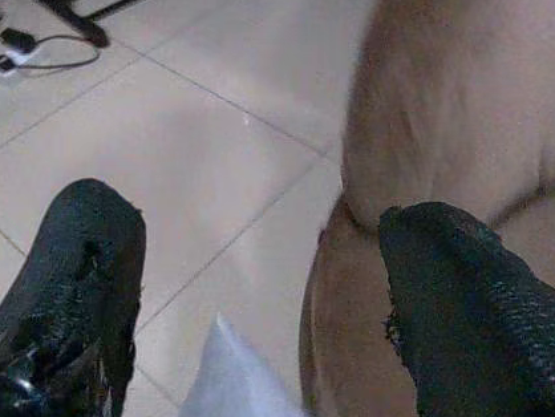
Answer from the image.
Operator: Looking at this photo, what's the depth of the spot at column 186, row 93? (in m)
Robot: 1.208 m
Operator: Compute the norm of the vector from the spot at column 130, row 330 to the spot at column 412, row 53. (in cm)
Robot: 38.6 cm
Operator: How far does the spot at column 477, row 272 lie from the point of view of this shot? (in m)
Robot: 0.076 m
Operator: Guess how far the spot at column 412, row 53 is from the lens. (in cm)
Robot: 42.1 cm
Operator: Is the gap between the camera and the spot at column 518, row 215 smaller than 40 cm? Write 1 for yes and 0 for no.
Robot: 0
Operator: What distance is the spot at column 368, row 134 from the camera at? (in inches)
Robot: 18.1 in
